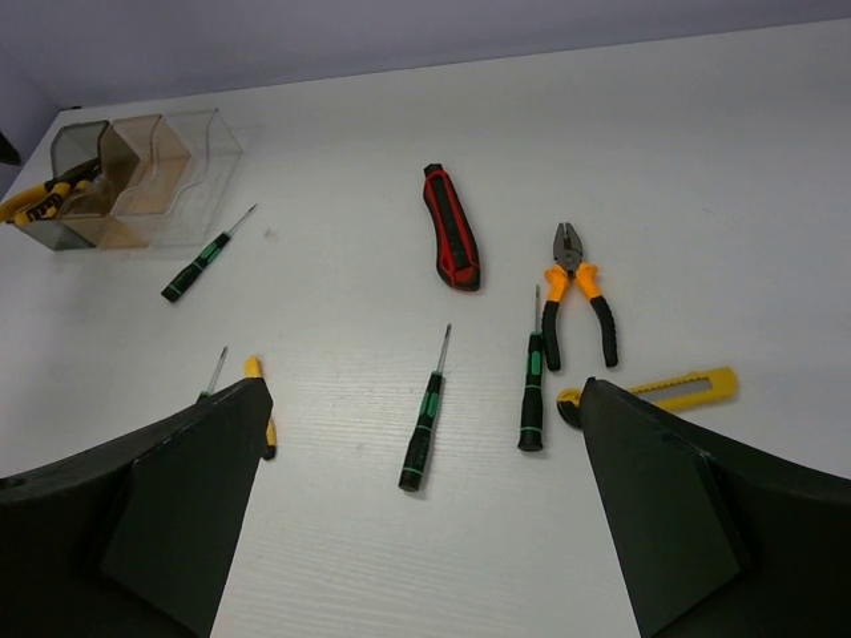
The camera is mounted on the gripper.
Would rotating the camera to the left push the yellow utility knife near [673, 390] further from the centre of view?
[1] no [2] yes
2
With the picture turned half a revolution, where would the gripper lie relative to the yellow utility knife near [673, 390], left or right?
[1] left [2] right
2
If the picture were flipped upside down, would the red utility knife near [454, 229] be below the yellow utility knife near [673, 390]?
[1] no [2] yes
2
